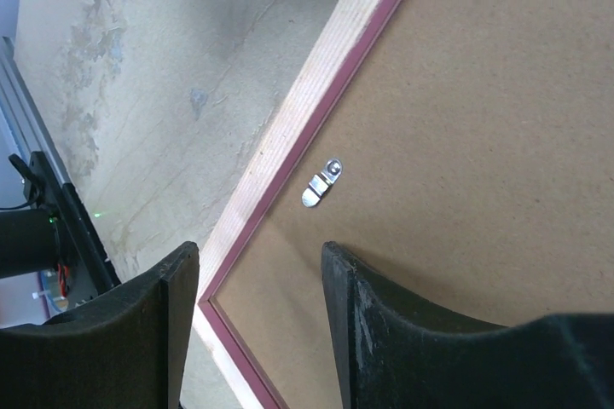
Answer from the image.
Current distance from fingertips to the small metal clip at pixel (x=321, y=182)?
3.7 cm.
